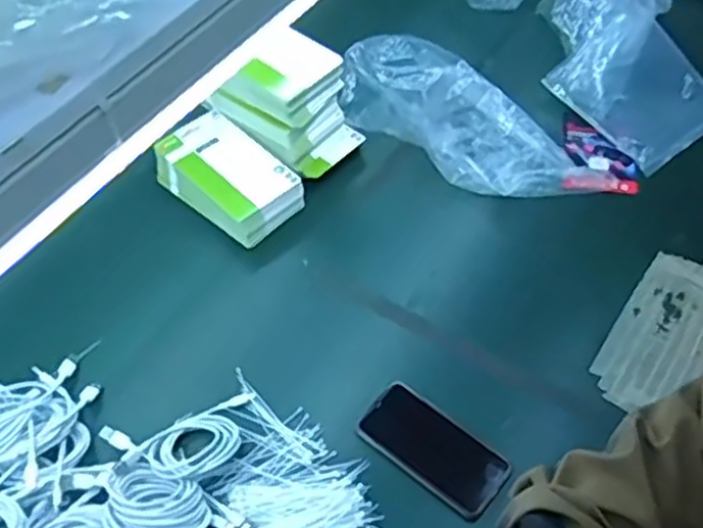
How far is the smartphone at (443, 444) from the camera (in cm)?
80.6
